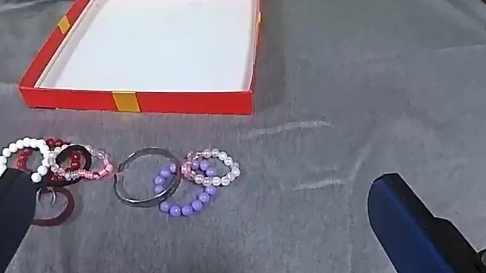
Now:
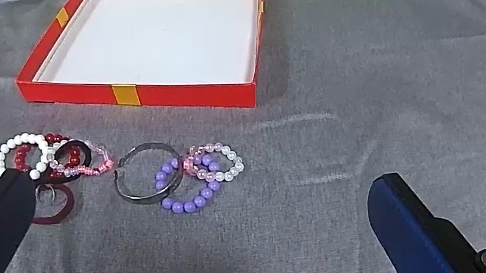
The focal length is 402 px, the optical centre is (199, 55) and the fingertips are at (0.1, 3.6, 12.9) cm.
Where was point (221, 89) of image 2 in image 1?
[219, 96]
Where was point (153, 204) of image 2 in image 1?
[151, 208]
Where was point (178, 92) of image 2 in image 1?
[177, 99]
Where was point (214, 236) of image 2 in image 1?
[211, 238]
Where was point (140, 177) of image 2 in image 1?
[138, 182]
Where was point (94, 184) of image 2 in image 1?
[94, 188]
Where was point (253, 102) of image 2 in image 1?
[250, 109]
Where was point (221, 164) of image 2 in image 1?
[218, 169]
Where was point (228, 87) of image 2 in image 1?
[226, 94]
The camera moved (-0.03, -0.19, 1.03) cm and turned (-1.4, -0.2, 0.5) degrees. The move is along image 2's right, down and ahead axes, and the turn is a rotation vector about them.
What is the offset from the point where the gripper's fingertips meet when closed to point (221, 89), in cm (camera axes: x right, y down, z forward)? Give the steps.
Match in image 1: (219, 96)
Lens distortion: small
Without the rotation = (219, 96) rotated by (1.4, 0.2, -0.5) degrees = (221, 86)
Parallax in y = 86 - 89 = -3 px, too small to triangulate
Estimated depth ~ 37.7 cm
Right of the camera = (x - centre x) * depth / focal length = (221 - 199) * 37.7 / 402 = 2.1 cm
Down from the camera = (y - centre y) * depth / focal length = (89 - 55) * 37.7 / 402 = 3.2 cm
Offset = (right, down, depth) - fingertips = (2.1, 3.2, 37.7) - (0.1, 3.6, 12.9) = (2.0, -0.4, 24.8) cm
Is that point where the fingertips would close? no
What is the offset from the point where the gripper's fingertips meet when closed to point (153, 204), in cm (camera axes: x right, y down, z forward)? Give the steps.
Match in image 1: (151, 208)
Lens distortion: small
Without the rotation = (151, 208) rotated by (1.4, 0.2, -0.5) degrees = (154, 197)
Parallax in y = 197 - 204 = -7 px, too small to triangulate
Estimated depth ~ 31.0 cm
Right of the camera ~ -3.7 cm
Down from the camera ~ 12.1 cm
Offset = (right, down, depth) - fingertips = (-3.7, 12.1, 31.0) - (0.1, 3.6, 12.9) = (-3.8, 8.5, 18.1) cm
Is that point where the fingertips would close? no
